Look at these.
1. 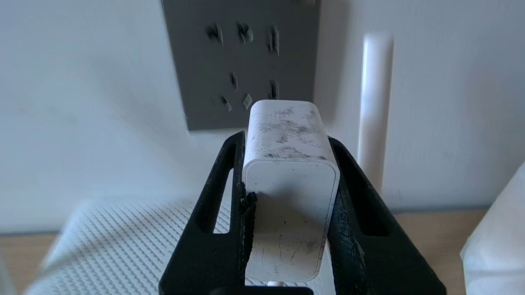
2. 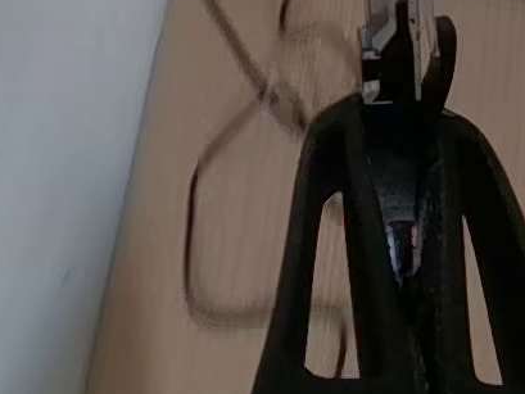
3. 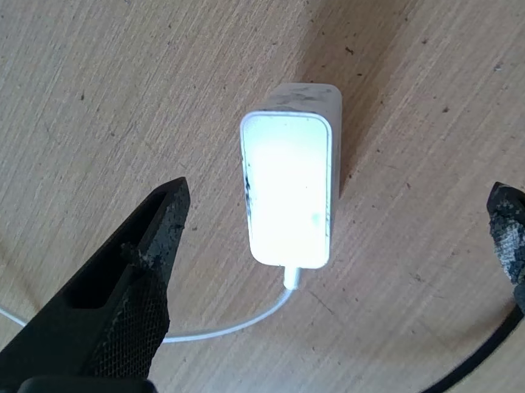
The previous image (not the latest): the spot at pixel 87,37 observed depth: 56.0 centimeters.
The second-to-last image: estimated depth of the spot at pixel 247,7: 54.6 centimeters.
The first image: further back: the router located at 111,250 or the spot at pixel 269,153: The router located at 111,250.
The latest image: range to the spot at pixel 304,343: 18.7 centimeters.
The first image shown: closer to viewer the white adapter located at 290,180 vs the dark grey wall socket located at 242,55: The white adapter.
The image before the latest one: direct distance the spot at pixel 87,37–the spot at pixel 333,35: 17.3 centimeters.
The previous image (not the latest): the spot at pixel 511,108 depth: 40.0 centimeters.
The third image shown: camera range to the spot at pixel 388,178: 16.2 centimeters.
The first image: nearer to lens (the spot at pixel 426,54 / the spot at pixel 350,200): The spot at pixel 350,200.
